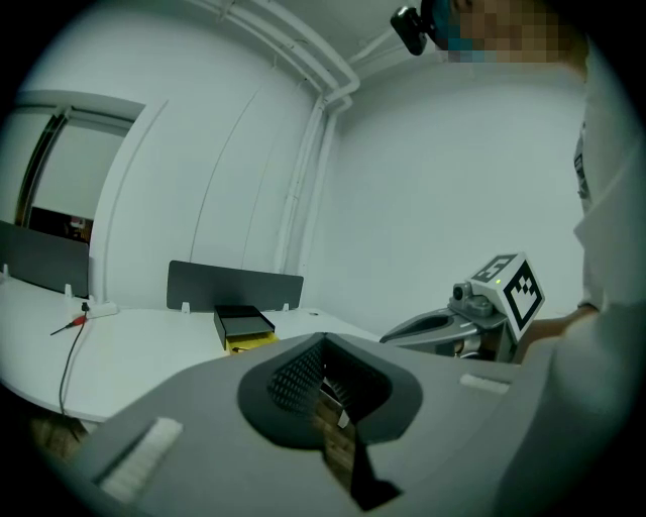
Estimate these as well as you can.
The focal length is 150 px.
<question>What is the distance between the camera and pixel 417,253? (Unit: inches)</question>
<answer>Close to 30.7in.</answer>
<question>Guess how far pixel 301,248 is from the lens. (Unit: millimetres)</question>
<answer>1121mm, roughly.</answer>
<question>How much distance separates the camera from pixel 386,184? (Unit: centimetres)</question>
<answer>The depth is 96.6cm.</answer>
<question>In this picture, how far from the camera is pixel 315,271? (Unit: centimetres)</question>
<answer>It's 122.1cm away.</answer>
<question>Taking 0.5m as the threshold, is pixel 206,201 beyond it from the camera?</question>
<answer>Yes</answer>
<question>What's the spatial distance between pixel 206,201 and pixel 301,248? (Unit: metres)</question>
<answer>~0.688m</answer>
